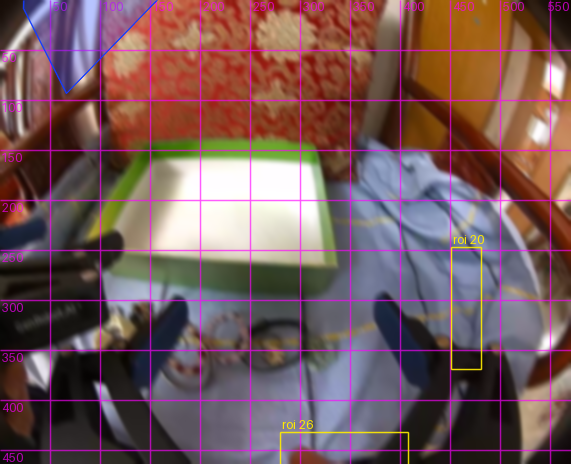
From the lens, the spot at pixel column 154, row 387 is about 156 millimetres away.
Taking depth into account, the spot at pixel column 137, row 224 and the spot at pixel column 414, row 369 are 353 millimetres apart.
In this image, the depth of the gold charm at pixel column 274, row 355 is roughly 193 millimetres.
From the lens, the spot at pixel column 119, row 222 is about 244 millimetres away.
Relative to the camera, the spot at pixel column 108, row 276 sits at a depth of 224 millimetres.
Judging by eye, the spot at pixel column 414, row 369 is 63 millimetres from the camera.
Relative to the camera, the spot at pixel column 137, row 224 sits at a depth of 278 millimetres.
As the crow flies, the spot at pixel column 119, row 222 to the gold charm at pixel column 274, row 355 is 261 millimetres.
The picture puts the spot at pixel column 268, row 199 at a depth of 333 millimetres.
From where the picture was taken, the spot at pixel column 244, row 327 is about 210 millimetres away.
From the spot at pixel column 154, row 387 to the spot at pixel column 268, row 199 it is 296 millimetres.
